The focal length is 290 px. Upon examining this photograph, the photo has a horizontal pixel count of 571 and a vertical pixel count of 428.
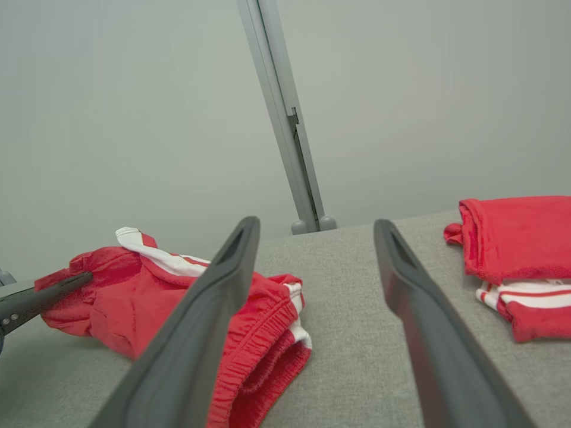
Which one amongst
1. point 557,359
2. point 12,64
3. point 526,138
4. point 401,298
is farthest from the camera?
point 12,64

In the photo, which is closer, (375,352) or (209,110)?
(375,352)

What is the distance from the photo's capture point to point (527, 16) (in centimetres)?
43.7

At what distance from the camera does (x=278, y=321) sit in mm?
209

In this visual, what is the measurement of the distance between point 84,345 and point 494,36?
29.03 inches

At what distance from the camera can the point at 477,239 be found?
0.806 feet

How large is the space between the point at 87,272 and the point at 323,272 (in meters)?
0.256

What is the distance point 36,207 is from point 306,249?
849 millimetres

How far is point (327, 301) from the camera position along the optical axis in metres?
0.265

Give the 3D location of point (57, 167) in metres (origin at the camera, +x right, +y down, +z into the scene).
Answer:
(-0.562, -0.115, 0.774)

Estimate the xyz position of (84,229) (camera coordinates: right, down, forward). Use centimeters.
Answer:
(-54.6, 4.2, 85.2)

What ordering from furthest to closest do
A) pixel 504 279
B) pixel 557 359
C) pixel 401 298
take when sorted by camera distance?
1. pixel 504 279
2. pixel 557 359
3. pixel 401 298

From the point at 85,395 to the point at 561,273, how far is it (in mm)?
382

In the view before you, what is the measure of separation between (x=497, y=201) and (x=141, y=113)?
690mm

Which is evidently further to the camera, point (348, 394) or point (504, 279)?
point (504, 279)

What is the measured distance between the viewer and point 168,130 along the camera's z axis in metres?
0.670

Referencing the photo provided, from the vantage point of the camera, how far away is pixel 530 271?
0.199 m

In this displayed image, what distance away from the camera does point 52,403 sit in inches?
9.85

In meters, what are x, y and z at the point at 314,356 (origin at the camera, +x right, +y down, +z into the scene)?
(0.022, 0.106, 0.217)

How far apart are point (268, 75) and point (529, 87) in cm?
49.9

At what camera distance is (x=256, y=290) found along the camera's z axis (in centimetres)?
22.4

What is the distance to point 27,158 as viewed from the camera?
0.779m
